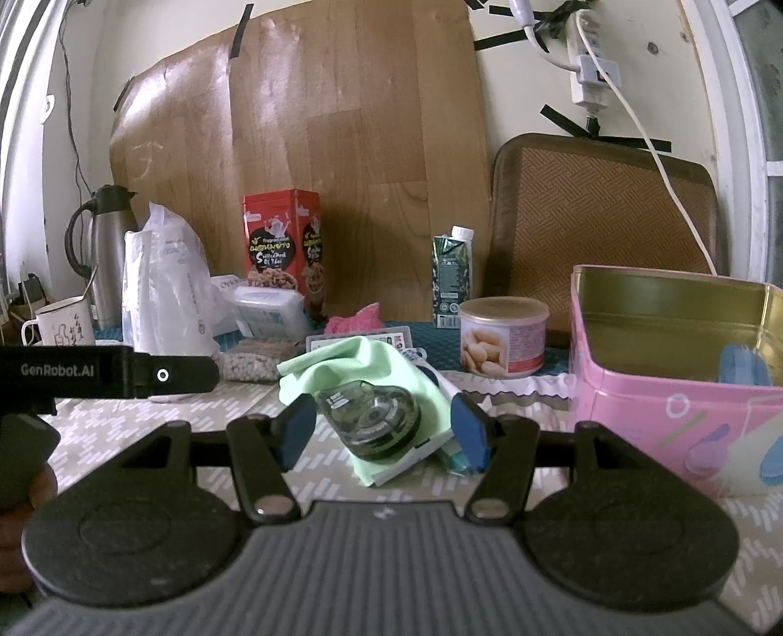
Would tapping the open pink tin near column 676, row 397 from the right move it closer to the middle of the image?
yes
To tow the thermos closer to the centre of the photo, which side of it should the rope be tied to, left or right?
right
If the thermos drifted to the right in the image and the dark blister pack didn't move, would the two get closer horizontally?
yes
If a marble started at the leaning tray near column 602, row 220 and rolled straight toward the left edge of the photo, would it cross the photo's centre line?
yes
